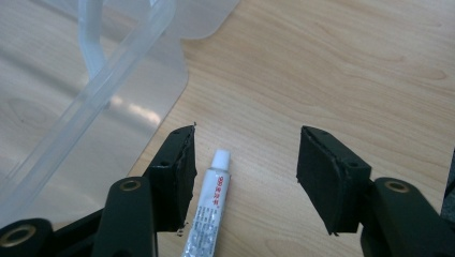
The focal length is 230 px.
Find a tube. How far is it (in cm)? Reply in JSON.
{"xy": [209, 213], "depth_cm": 17.9}
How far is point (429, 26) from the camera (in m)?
0.257
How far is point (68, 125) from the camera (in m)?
0.118
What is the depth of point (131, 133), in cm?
21.8
